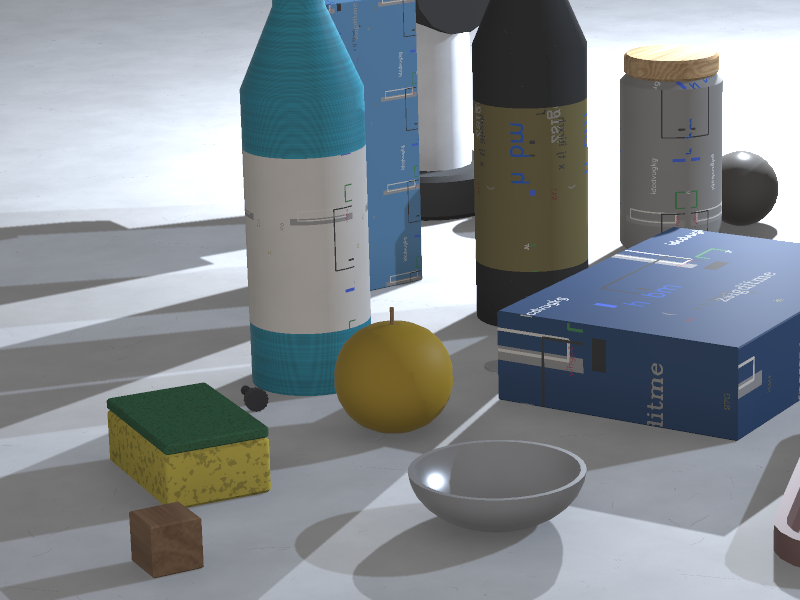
viewer distance to the jar at column 670, row 141: 6 ft
viewer distance to the bolt at column 254, row 398: 5 ft
depth to the cube at column 166, row 539: 4 ft
Euclidean the cube at column 166, row 539–the jar at column 670, row 141: 2 ft
